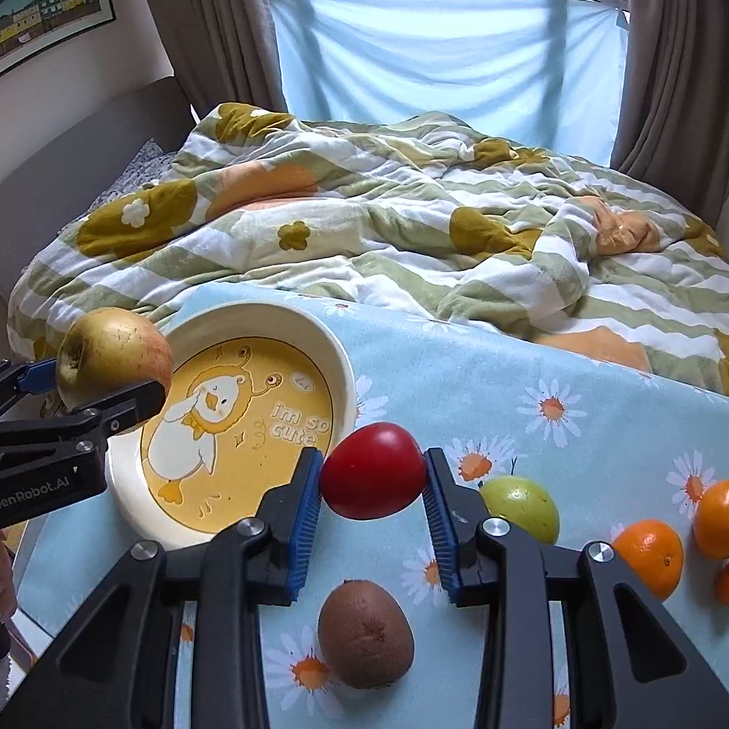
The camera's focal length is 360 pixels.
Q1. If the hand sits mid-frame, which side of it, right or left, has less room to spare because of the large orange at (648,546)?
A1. right

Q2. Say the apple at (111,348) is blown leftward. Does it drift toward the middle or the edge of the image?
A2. the edge

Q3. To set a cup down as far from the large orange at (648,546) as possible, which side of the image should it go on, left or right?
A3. left

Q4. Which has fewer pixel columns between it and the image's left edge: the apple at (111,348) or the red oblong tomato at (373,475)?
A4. the apple

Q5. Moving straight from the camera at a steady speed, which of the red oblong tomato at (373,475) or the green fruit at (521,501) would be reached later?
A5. the green fruit

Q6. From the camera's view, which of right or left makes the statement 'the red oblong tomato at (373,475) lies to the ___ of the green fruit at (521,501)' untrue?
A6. right

